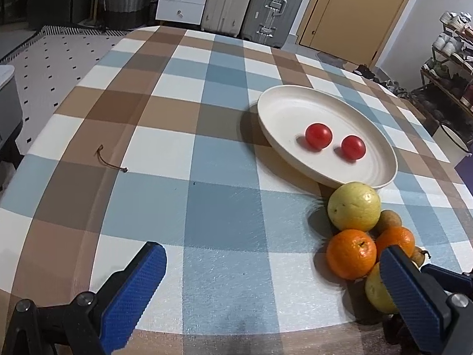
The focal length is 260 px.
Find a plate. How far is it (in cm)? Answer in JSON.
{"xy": [287, 109], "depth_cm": 34.5}
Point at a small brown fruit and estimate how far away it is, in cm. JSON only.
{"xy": [389, 218], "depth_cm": 23.5}
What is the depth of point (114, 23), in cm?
136.9
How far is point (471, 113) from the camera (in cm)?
118.3
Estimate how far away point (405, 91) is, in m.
1.85
